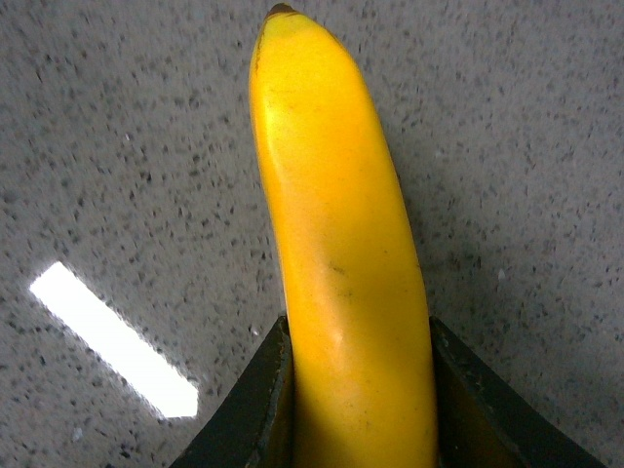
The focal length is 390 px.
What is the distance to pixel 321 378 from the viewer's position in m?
0.077

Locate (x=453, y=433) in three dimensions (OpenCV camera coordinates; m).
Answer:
(0.028, 0.039, 0.077)

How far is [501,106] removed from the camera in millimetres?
140

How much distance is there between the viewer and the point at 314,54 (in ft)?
0.288

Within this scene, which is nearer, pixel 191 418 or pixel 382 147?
pixel 382 147

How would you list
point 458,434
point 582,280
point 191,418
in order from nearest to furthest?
point 458,434
point 191,418
point 582,280

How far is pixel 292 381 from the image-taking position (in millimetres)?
81

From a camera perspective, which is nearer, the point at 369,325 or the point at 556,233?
the point at 369,325

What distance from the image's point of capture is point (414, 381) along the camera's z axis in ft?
0.255

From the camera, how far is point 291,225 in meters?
0.083

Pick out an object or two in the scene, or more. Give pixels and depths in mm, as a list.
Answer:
- banana [342, 253]: 79 mm

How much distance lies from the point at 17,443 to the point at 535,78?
20.4cm

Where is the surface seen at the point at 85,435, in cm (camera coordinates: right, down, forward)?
(-6.3, 5.5, 10.7)

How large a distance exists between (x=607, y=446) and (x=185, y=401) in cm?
13.3

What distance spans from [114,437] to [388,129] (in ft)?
0.414

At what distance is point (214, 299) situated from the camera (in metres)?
0.116

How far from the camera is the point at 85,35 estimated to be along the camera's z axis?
0.415ft

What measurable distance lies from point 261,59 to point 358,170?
0.036m
